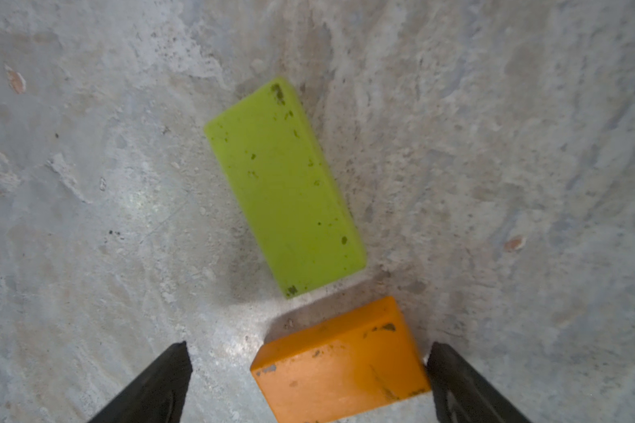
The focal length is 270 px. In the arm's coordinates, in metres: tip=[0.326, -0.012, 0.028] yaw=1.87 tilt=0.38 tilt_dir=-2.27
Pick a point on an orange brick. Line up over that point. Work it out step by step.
Orange brick: pixel (340, 362)
Where the gripper would land: (303, 360)
Gap right in the image ≈ 0.013 m
Gap up in the image ≈ 0.000 m
Image right, in the arm's axes = (cos(yaw), sin(yaw)) = (cos(1.87), sin(1.87)) = (-0.295, 0.956)
Image up, in the arm's axes = (-sin(yaw), cos(yaw)) = (-0.956, -0.295)
Move = gap right × image right + gap up × image up = 0.013 × (-0.295, 0.956) + 0.000 × (-0.956, -0.295) = (-0.004, 0.012) m
Target = tip + move = (0.326, -0.012) + (-0.004, 0.012) = (0.322, 0.000) m
Distance to move = √((-0.004)² + 0.012²) = 0.013 m
Lined up before the move (within 0.02 m)? 0.013 < 0.02, so yes
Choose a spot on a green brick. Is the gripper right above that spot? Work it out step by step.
Green brick: pixel (286, 187)
Where the gripper would land: (303, 360)
Gap right in the image ≈ -0.005 m
Gap up in the image ≈ 0.056 m
Image right, in the arm's axes = (cos(yaw), sin(yaw)) = (cos(1.87), sin(1.87)) = (-0.295, 0.956)
Image up, in the arm's axes = (-sin(yaw), cos(yaw)) = (-0.956, -0.295)
Move = gap right × image right + gap up × image up = -0.005 × (-0.295, 0.956) + 0.056 × (-0.956, -0.295) = (-0.052, -0.021) m
Target = tip + move = (0.326, -0.012) + (-0.052, -0.021) = (0.274, -0.033) m
Distance to move = √((-0.052)² + (-0.021)²) = 0.056 m
Lined up (within 0.02 m)? 0.056 ≥ 0.02, so no
